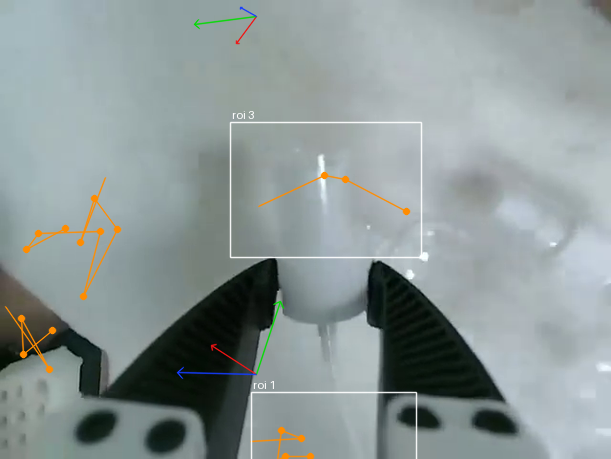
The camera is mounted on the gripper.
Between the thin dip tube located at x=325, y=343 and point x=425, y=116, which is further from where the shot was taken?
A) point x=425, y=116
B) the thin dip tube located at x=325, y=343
B) the thin dip tube located at x=325, y=343
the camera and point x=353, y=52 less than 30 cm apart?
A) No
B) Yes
B) Yes
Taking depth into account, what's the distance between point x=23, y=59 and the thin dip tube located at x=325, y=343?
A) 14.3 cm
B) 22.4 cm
A) 14.3 cm
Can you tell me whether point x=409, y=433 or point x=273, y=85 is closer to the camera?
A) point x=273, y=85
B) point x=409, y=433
B) point x=409, y=433
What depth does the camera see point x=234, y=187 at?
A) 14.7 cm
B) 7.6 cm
A) 14.7 cm
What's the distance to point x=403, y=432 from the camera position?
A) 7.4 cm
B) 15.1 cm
A) 7.4 cm
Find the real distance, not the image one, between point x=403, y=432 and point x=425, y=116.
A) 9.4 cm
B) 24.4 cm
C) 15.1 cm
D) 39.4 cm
A) 9.4 cm
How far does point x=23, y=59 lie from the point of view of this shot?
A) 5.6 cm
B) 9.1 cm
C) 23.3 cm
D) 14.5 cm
D) 14.5 cm
